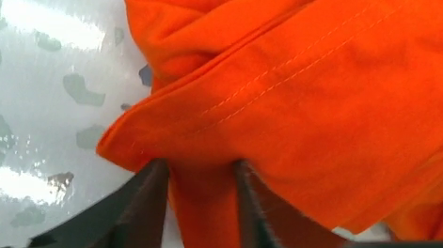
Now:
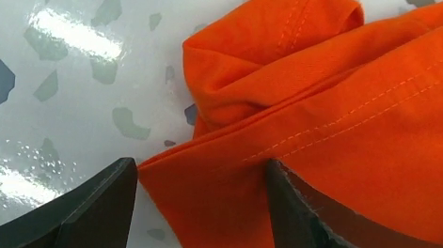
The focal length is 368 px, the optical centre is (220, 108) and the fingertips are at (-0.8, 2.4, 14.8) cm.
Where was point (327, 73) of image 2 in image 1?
[277, 13]
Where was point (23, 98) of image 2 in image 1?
out of view
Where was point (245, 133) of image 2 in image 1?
[199, 84]
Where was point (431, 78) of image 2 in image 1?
[386, 8]
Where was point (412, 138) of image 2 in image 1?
[372, 73]
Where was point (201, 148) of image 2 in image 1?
[157, 104]
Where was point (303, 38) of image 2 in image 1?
out of view
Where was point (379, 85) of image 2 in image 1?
[333, 19]
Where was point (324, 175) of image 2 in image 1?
[287, 119]
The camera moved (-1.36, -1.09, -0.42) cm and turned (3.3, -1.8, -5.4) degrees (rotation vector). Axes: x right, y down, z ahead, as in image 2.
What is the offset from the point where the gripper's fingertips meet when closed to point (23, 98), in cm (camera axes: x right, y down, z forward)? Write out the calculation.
In image 1: out of view, so can't triangulate
Depth: about 15.7 cm
Right of the camera = (x - centre x) * depth / focal length = (23 - 220) * 15.7 / 368 = -8.4 cm
Down from the camera = (y - centre y) * depth / focal length = (98 - 108) * 15.7 / 368 = -0.4 cm
From the fingertips = (right, down, depth) - fingertips = (-8.4, -0.4, 15.7) - (-0.8, 2.4, 14.8) = (-7.6, -2.8, 0.9) cm
Is that point where the fingertips would close? no
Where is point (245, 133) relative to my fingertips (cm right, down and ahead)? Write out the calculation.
In image 1: (199, 84)
Lens distortion: small
Corrected for the turn = (199, 84) rotated by (-3.3, 1.8, 5.4) degrees = (212, 104)
Disparity in x = 212 - 245 = -33 px
Pixels from centre = 212 - 220 = -8 px
Depth = (focal length * move right - pixels from centre * move ahead) / disparity = (368 * (-1.36) - (-8) * (-0.42)) / (-33) = (-500.48 - 3.36) / (-33) = -503.84 / (-33) = 15.3 cm
Right of the camera = (x - centre x) * depth / focal length = (245 - 220) * 15.3 / 368 = 1.0 cm
Down from the camera = (y - centre y) * depth / focal length = (133 - 108) * 15.3 / 368 = 1.0 cm
From the fingertips = (right, down, depth) - fingertips = (1.0, 1.0, 15.3) - (-0.8, 2.4, 14.8) = (1.8, -1.4, 0.5) cm
Is that point where the fingertips would close? maybe
